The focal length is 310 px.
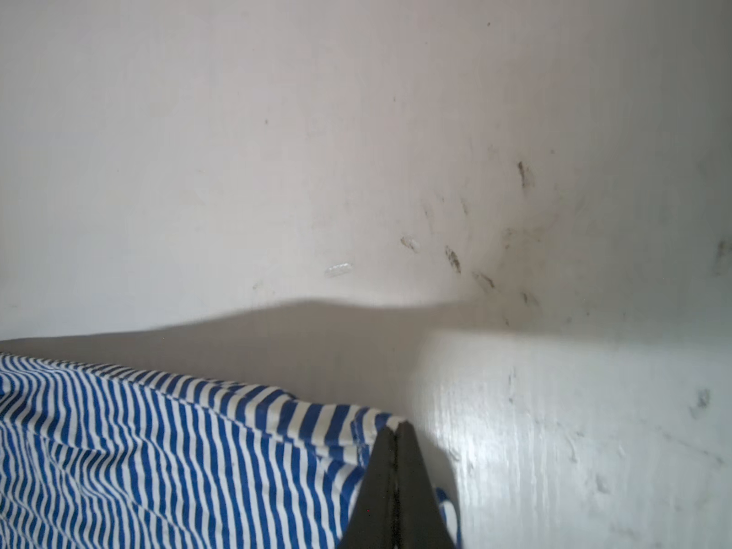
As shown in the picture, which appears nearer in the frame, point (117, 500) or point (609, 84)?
point (609, 84)

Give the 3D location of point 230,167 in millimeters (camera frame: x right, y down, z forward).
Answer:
(-61, -46, 146)

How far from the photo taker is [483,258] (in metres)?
0.111

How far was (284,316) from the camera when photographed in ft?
0.483

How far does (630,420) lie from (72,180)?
0.287m

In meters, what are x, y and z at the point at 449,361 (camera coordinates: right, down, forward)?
(0.034, 0.033, 0.122)

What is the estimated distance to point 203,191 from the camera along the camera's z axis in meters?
0.153

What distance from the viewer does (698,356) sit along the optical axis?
0.298 ft

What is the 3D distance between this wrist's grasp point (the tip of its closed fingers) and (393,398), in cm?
3.9

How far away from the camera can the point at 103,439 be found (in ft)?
0.686

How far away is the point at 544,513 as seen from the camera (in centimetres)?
11.7

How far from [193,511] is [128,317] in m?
0.112

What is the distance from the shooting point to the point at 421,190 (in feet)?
0.378

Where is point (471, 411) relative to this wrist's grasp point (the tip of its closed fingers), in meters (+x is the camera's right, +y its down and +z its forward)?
(0.036, 0.003, 0.026)

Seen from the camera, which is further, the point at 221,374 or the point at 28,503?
the point at 28,503

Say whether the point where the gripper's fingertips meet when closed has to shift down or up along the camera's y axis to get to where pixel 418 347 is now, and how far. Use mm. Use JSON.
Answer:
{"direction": "up", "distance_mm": 20}

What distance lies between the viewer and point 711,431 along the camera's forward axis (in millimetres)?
93

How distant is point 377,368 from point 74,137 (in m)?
0.200

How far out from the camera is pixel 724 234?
8.4cm

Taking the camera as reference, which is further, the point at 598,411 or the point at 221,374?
the point at 221,374

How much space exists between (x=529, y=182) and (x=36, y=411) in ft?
1.072

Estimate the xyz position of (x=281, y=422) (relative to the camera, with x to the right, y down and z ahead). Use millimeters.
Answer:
(-38, 63, 145)

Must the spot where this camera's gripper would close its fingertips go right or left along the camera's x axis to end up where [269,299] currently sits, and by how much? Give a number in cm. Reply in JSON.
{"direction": "left", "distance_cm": 5.2}

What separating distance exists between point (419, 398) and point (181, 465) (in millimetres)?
151

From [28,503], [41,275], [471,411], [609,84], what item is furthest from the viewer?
[28,503]

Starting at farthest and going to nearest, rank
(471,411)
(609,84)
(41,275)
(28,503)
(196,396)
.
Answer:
1. (28,503)
2. (41,275)
3. (196,396)
4. (471,411)
5. (609,84)

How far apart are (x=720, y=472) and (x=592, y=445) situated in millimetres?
38
